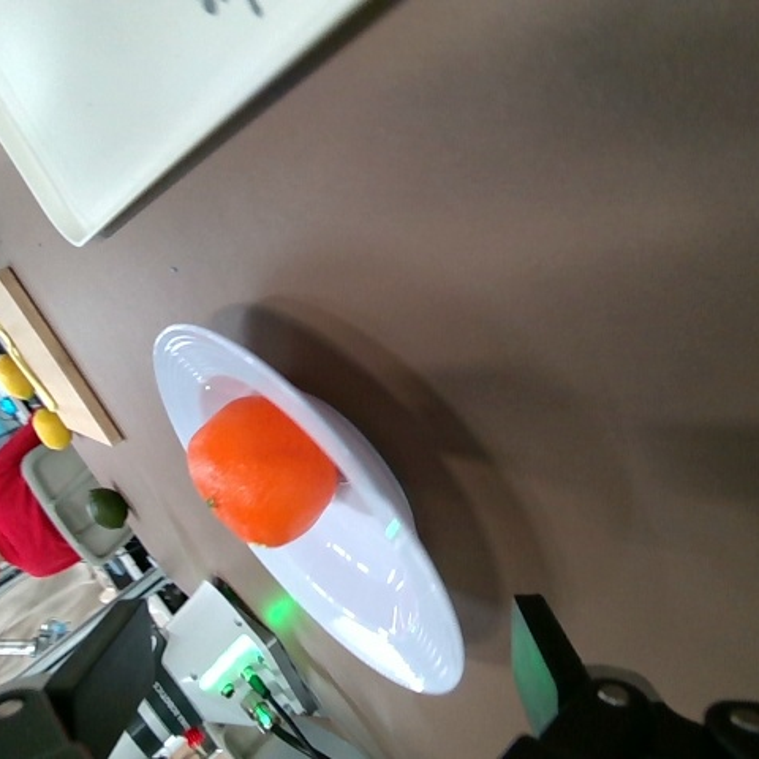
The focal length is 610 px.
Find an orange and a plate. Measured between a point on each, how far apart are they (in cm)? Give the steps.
Orange: at (263, 475), depth: about 26.4 cm
Plate: at (361, 573), depth: about 34.7 cm
Gap across the image: about 7.9 cm
Depth gap = 34.7 - 26.4 = 8.3 cm
Distance = sqrt(gap across the image^2 + depth gap^2) = sqrt(7.9^2 + 8.3^2) = 11.5 cm
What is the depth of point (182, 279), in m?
0.330
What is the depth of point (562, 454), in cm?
18.8
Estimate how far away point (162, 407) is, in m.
0.522
